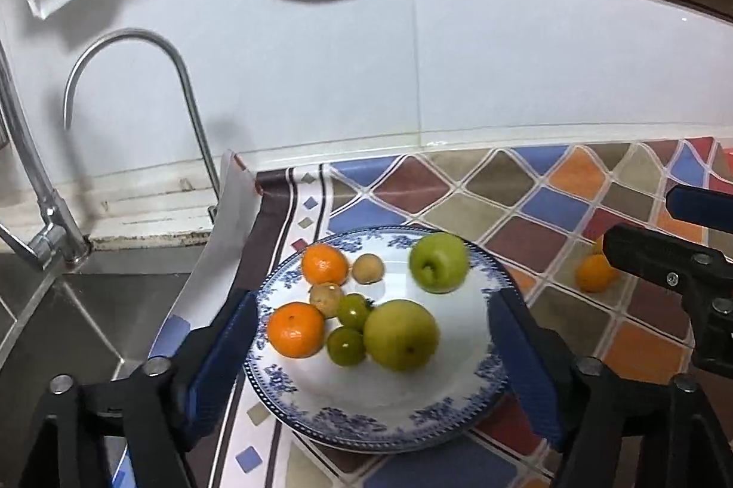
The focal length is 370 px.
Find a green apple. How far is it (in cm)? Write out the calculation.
Location: (439, 261)
Opposite edges: (408, 263), (470, 263)
Apparent size = 470 - 408 = 62 px
Real size ≈ 4.9 cm
Distance = focal length · real size / apparent size = 370 · 4.9 / 62 = 29.2 cm
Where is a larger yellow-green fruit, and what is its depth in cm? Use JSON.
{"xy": [402, 334], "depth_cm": 21.8}
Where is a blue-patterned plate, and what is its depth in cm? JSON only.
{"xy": [378, 424], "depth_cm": 19.3}
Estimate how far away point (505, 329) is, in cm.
9.5
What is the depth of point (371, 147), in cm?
43.7
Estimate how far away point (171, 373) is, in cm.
7.0
